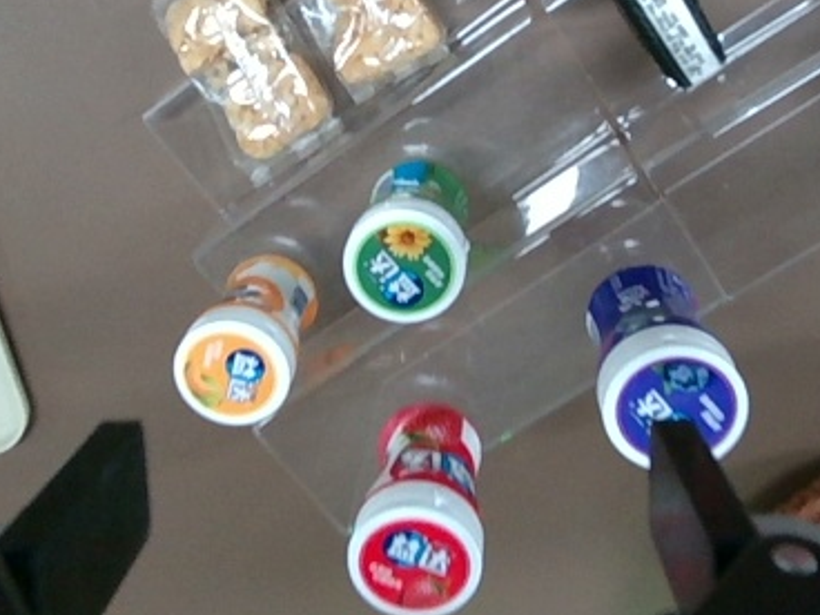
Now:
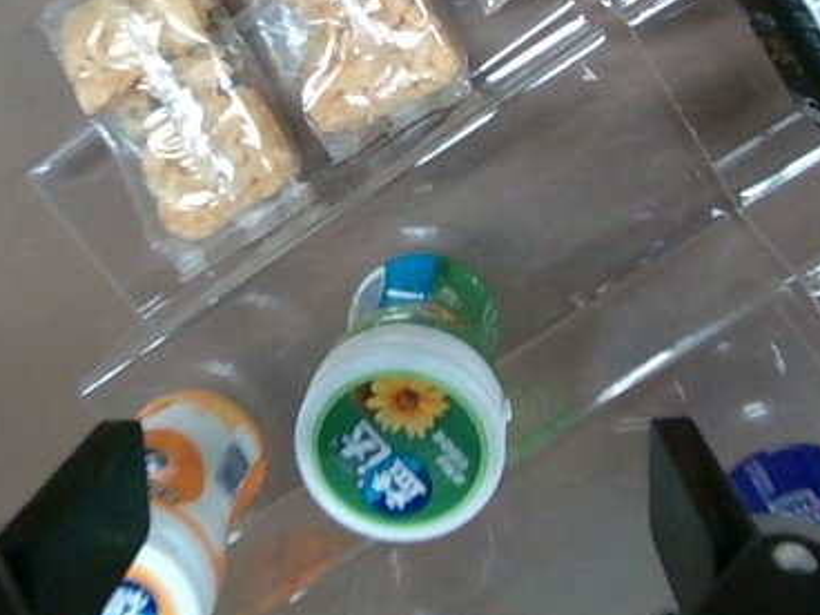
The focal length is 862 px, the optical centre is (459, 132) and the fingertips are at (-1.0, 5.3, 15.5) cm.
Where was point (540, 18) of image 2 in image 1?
[494, 3]
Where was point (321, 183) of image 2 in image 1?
[348, 118]
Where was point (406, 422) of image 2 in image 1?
[407, 250]
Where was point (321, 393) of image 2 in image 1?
[358, 235]
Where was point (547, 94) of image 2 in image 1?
[496, 55]
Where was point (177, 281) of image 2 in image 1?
[251, 188]
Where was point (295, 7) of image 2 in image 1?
out of view
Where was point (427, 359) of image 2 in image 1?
[419, 214]
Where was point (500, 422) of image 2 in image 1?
[462, 252]
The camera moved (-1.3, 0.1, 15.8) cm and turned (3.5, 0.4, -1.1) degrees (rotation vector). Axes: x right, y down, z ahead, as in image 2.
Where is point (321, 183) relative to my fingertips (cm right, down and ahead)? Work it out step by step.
In image 1: (348, 118)
Lens distortion: small
With the camera's turn undone = (348, 118) rotated by (-3.5, -0.4, 1.1) degrees = (342, 169)
Parallax in x = 342 - 321 = 21 px
Pixels from centre = 342 - 459 = -117 px
Depth = (focal length * move right - pixels from centre * move ahead) / parallax = (862 * (-1.3) - (-117) * 15.8) / 21 = (-1120.6 - (-1848.6)) / 21 = 728 / 21 = 34.7 cm
Right of the camera = (x - centre x) * depth / focal length = (321 - 459) * 34.7 / 862 = -5.6 cm
Down from the camera = (y - centre y) * depth / focal length = (183 - 132) * 34.7 / 862 = 2.1 cm
From the fingertips = (right, down, depth) - fingertips = (-5.6, 2.1, 34.7) - (-1.0, 5.3, 15.5) = (-4.6, -3.2, 19.2) cm
Between the fingers? no
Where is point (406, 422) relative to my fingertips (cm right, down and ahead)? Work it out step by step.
In image 1: (407, 250)
Lens distortion: small
With the camera's turn undone = (407, 250) rotated by (-3.5, -0.4, 1.1) degrees = (398, 303)
Parallax in y = 303 - 422 = -119 px
Pixels from centre = 303 - 132 = 171 px
Depth = (focal length * move down - pixels from centre * move ahead) / parallax = (862 * 0.1 - 171 * 15.8) / (-119) = (86.2 - 2701.8) / (-119) = -2615.6 / (-119) = 22.0 cm
Right of the camera = (x - centre x) * depth / focal length = (406 - 459) * 22.0 / 862 = -1.4 cm
Down from the camera = (y - centre y) * depth / focal length = (422 - 132) * 22.0 / 862 = 7.4 cm
From the fingertips = (right, down, depth) - fingertips = (-1.4, 7.4, 22.0) - (-1.0, 5.3, 15.5) = (-0.4, 2.1, 6.5) cm
Between the fingers? no
